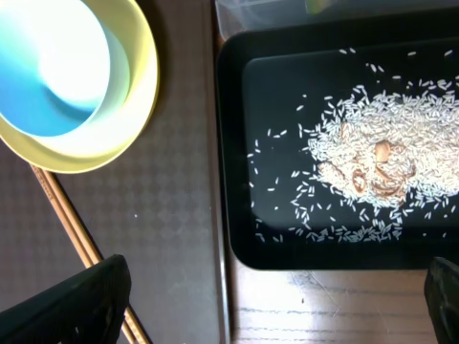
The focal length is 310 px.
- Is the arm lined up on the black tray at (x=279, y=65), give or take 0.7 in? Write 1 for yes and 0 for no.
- 0
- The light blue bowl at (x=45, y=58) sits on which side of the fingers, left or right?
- left
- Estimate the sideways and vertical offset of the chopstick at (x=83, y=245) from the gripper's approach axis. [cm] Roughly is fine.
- left: 20 cm, down: 13 cm
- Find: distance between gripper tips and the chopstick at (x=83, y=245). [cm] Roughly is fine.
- 30 cm
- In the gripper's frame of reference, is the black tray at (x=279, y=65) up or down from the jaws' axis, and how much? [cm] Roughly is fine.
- up: 4 cm
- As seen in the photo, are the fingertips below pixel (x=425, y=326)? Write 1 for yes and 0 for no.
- 0
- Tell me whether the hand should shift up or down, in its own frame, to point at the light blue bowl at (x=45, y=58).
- up
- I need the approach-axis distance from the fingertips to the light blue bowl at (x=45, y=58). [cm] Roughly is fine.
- 25 cm
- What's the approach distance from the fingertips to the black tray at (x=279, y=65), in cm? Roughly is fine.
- 21 cm
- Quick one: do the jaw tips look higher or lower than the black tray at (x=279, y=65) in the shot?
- lower
